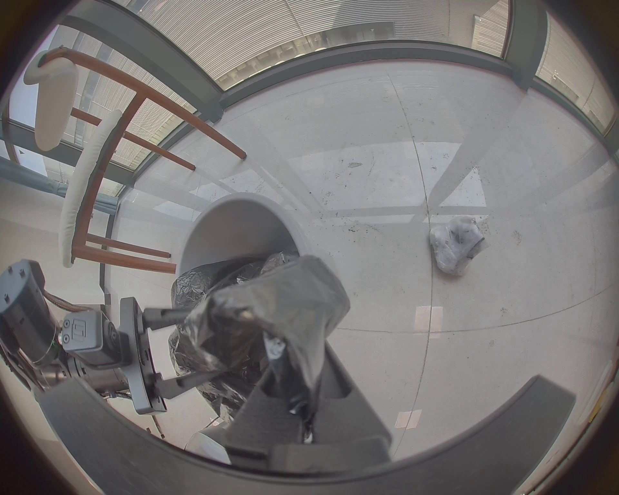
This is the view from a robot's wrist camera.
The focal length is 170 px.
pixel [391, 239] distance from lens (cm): 34
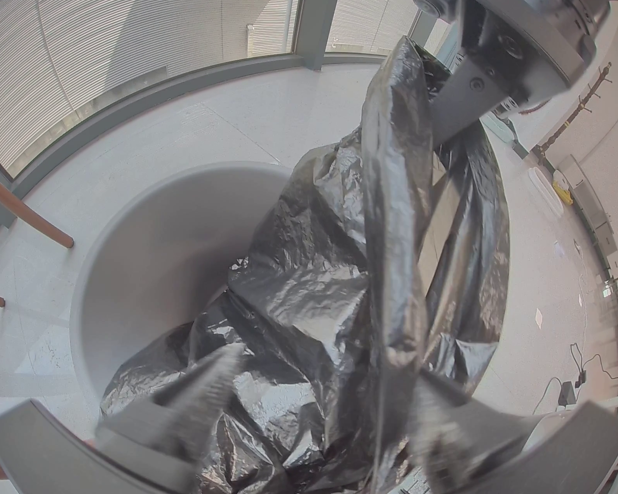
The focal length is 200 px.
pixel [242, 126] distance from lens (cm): 52
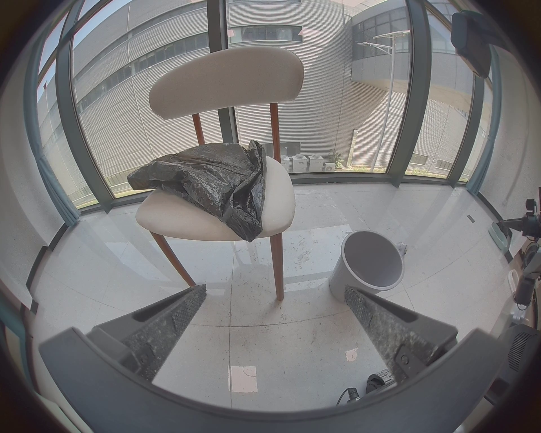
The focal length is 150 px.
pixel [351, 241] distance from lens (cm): 48
